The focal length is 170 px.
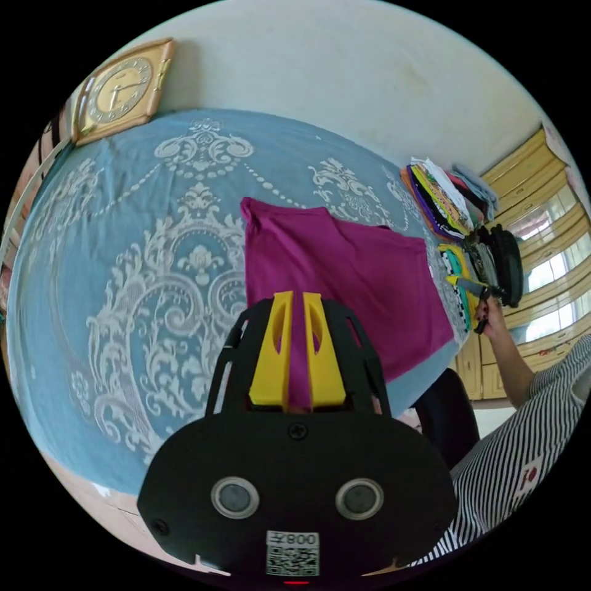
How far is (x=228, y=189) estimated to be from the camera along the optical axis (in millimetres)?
462

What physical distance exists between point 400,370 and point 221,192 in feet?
2.723

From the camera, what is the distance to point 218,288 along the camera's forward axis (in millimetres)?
379

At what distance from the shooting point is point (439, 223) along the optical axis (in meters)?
0.933

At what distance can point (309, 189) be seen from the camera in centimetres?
59.8

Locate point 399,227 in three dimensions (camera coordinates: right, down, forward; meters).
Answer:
(0.544, -0.403, 0.794)

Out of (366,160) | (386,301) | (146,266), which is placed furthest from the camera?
(366,160)

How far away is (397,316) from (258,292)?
48.7 cm

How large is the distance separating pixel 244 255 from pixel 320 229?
238mm

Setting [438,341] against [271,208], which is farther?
[438,341]

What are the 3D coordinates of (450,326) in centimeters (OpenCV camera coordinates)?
(79.3, 12.6, 69.4)

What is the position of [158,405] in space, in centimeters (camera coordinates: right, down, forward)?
(-29.1, 21.4, 25.2)

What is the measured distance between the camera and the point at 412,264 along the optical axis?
699 mm

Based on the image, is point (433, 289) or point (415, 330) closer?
point (415, 330)

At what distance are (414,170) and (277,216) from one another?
4.491 feet

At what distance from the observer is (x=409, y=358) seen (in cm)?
53.9

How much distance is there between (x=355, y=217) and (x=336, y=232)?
0.760ft

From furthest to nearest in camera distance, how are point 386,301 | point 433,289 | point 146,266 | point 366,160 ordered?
point 366,160
point 433,289
point 386,301
point 146,266

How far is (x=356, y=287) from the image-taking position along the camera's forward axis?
0.522 m

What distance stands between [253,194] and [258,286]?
1.081ft

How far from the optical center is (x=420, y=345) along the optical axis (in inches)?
22.75

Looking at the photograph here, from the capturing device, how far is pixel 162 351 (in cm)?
29.1

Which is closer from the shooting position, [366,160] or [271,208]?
[271,208]
